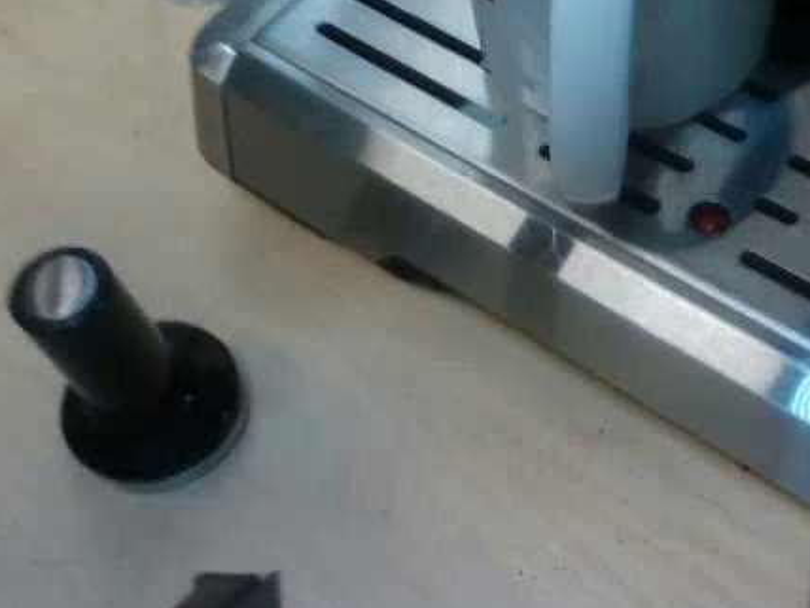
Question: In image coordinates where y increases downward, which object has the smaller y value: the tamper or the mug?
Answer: The mug

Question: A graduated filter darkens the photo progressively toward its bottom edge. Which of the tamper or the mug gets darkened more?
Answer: The tamper

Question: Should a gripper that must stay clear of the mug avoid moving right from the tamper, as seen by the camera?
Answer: Yes

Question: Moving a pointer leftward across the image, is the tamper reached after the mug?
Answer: Yes

